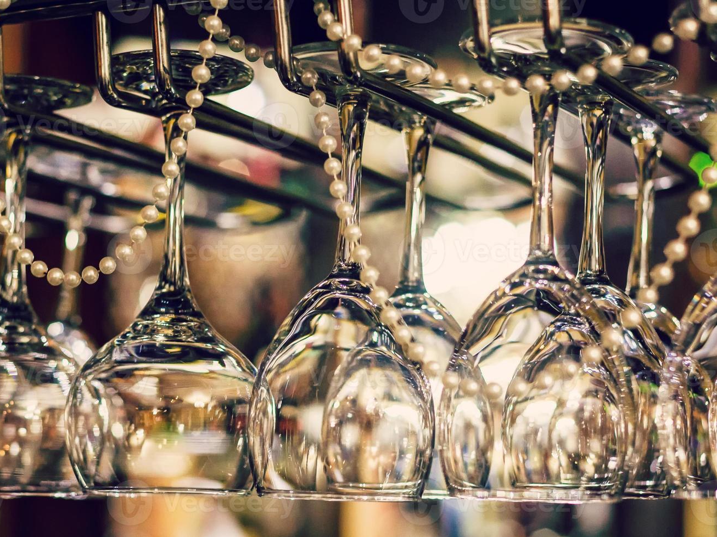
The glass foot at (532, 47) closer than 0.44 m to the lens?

No.

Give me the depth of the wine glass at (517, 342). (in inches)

25.2

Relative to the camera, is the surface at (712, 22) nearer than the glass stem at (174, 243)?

Yes.

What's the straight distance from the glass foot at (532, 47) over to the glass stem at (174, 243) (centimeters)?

20.0

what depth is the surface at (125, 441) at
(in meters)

0.672

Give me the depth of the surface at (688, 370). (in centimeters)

64.2

